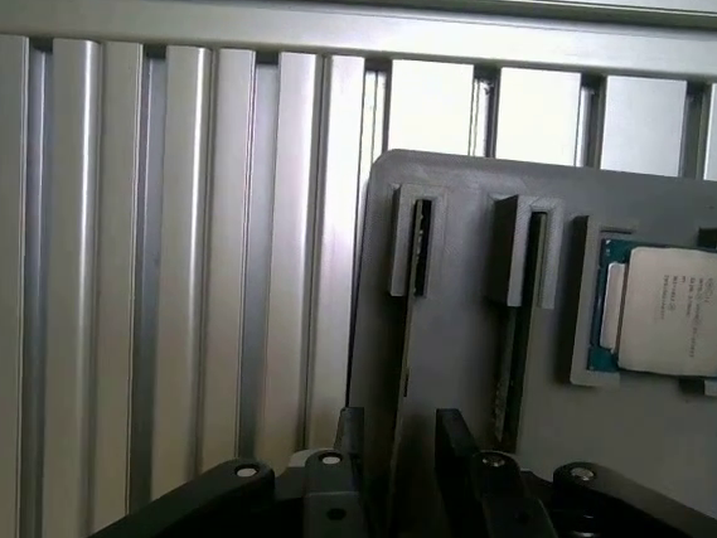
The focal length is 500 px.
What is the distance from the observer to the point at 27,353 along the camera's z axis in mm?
181

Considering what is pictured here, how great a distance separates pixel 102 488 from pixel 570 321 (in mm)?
181

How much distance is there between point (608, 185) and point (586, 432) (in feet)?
0.293

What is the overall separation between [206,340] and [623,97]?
0.178 meters

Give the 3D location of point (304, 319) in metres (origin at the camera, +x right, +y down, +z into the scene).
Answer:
(-0.020, 0.019, 0.183)

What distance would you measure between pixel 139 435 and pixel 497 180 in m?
0.162

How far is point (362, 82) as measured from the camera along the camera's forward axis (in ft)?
0.595

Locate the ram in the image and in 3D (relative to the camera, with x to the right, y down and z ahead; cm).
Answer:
[406, 350], at (1.5, 2.6, 15.4)

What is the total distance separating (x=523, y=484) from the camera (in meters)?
0.096

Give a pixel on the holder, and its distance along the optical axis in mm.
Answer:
(463, 213), 176 mm

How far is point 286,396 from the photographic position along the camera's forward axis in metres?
0.183

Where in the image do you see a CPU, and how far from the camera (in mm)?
(677,308), 163 mm

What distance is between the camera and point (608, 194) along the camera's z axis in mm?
176

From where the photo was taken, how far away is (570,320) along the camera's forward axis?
0.561 feet

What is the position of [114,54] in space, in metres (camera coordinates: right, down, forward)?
(-0.088, -0.077, 0.179)

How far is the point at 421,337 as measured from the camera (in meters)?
0.177

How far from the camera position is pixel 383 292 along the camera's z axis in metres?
0.178
